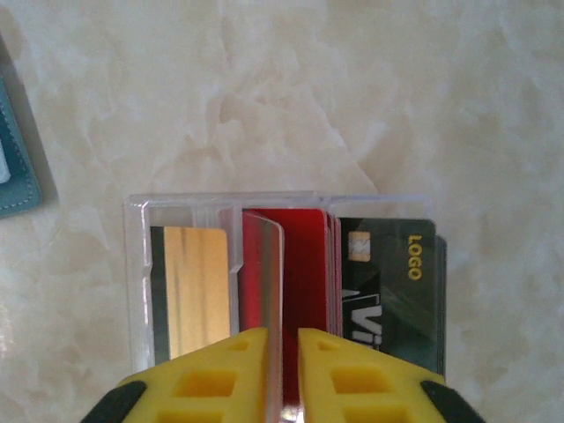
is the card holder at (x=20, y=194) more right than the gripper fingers No.
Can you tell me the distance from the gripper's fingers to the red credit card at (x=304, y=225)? 43 mm.
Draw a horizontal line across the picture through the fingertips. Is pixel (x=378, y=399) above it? No.
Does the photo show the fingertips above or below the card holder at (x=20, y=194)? Below.
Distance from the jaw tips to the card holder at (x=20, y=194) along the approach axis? 70 mm.
